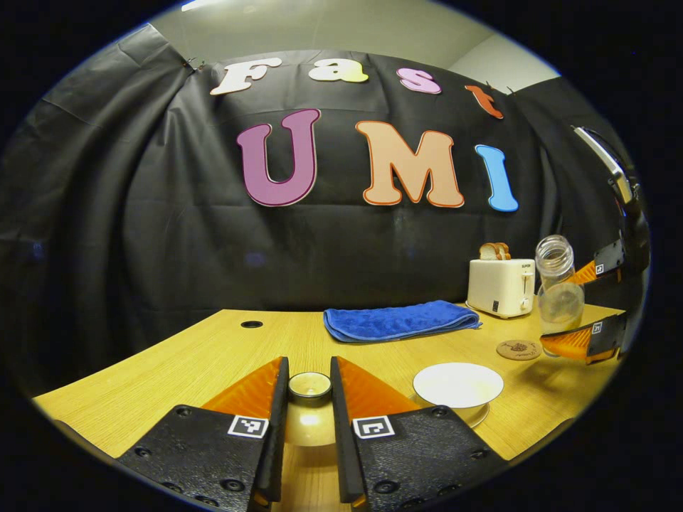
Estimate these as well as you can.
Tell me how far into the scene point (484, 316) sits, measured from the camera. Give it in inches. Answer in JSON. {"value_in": 20.0}
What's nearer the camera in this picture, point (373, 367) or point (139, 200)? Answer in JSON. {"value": "point (373, 367)"}
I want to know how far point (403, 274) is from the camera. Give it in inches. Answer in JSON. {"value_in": 25.6}
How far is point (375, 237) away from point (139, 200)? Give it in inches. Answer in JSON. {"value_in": 25.8}
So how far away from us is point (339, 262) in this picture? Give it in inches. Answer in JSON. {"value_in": 25.2}
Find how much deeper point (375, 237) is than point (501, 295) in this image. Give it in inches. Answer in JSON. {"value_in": 7.0}
